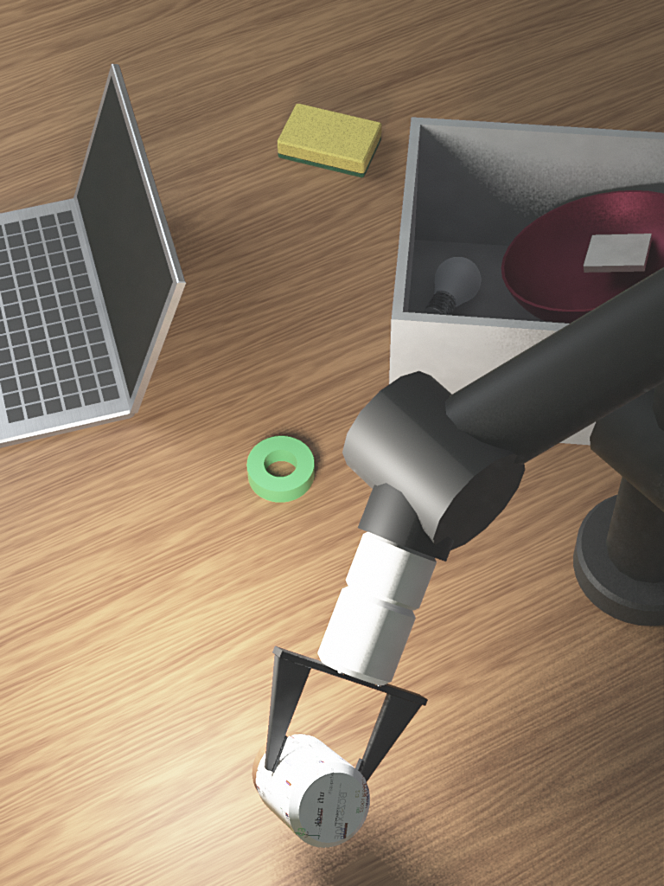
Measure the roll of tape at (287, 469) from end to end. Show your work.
True size ≈ 6.3 cm
Opposite edges: (247, 469), (313, 469)
Size in the image = 313 - 247 = 66 px
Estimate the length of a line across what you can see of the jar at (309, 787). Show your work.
True size ≈ 6.6 cm
Opposite edges: (280, 819), (340, 756)
Size in the image = √((340 - 280)² + (819 - 756)²) = 87 px
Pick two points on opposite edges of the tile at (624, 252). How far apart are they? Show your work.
True size ≈ 6.0 cm
Opposite edges: (587, 253), (648, 252)
Size in the image = √((648 - 587)² + (253 - 252)²) = 61 px
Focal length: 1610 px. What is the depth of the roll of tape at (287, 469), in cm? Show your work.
Depth = focal length × true size / size in the image = 1610 × 6.3 / 66 = 153.7 cm
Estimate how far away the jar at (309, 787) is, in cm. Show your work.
Depth = focal length × true size / size in the image = 1610 × 6.6 / 87 = 122.1 cm
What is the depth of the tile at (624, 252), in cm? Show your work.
Depth = focal length × true size / size in the image = 1610 × 6.0 / 61 = 158.4 cm
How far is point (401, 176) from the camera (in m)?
1.786
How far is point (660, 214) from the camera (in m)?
1.605
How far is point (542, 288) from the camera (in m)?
1.614
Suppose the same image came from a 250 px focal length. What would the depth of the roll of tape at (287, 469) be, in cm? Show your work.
Depth = focal length × true size / size in the image = 250 × 6.3 / 66 = 23.9 cm
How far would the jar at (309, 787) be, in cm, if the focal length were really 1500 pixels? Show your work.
Depth = focal length × true size / size in the image = 1500 × 6.6 / 87 = 113.8 cm
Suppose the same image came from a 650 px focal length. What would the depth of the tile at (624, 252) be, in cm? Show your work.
Depth = focal length × true size / size in the image = 650 × 6.0 / 61 = 63.9 cm
